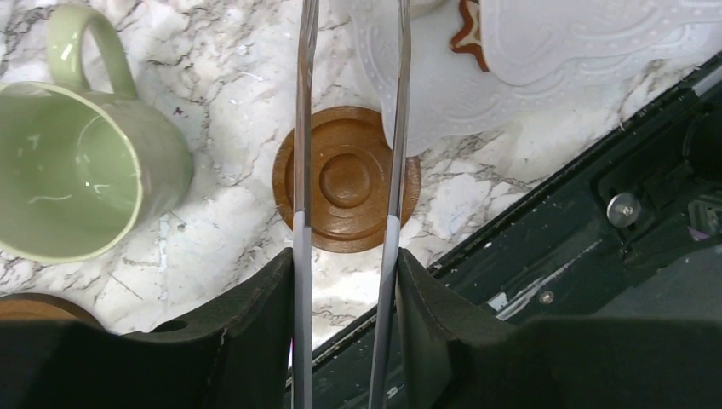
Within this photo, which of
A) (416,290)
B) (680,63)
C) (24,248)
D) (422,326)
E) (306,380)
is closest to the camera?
(422,326)

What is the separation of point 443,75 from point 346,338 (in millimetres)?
225

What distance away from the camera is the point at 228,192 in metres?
0.274

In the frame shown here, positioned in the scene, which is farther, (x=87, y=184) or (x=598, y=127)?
(x=598, y=127)

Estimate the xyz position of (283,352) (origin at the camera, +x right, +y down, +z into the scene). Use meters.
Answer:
(-0.024, 0.043, 0.111)

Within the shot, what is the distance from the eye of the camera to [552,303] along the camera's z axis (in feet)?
1.069

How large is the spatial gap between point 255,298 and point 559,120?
0.935 feet

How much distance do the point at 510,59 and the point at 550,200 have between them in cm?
21.3

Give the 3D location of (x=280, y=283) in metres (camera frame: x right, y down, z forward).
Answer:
(-0.024, 0.022, 0.107)

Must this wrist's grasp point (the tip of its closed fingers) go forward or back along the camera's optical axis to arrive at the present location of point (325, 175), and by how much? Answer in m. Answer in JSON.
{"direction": "forward", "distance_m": 0.124}

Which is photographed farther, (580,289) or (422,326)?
(580,289)

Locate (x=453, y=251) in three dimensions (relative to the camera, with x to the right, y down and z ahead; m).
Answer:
(0.074, 0.036, 0.307)

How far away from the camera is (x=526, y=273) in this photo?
31.8 cm

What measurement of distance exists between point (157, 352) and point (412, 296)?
0.211 ft

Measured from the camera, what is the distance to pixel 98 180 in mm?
245

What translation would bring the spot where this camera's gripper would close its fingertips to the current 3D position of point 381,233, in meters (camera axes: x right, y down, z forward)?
(0.021, 0.000, 0.138)

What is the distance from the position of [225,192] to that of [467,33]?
0.679 feet

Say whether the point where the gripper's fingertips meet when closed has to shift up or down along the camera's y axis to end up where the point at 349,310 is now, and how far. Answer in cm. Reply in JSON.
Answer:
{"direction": "down", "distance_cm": 6.6}

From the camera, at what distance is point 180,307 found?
0.290 meters

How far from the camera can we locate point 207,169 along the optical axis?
268 mm

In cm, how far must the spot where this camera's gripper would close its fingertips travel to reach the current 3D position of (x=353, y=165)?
13.5

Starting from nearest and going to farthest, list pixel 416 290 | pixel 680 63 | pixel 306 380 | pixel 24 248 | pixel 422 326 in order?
pixel 422 326 < pixel 416 290 < pixel 306 380 < pixel 24 248 < pixel 680 63

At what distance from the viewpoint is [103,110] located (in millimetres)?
171

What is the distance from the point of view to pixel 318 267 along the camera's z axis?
296mm

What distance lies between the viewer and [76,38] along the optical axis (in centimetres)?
17.2

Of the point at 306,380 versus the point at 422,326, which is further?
the point at 306,380

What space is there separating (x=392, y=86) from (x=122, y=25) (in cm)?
18.3
